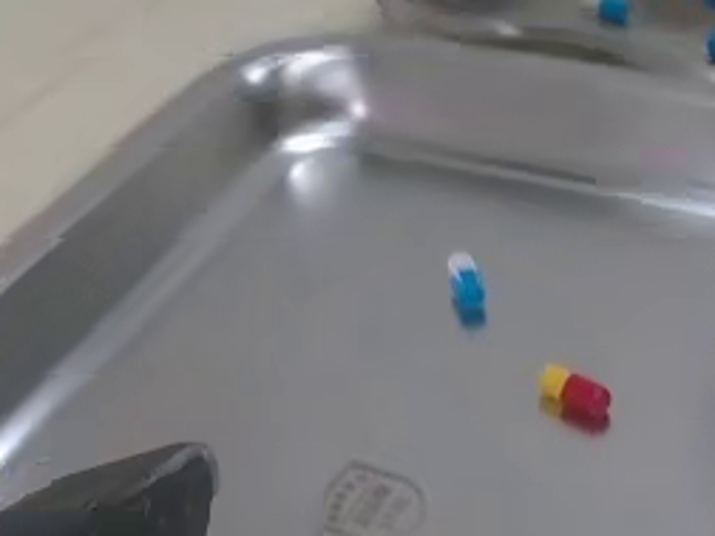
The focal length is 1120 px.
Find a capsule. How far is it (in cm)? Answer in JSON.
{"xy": [577, 401], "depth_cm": 24.8}
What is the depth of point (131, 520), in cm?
8.1
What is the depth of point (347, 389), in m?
0.258
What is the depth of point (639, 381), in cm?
25.7
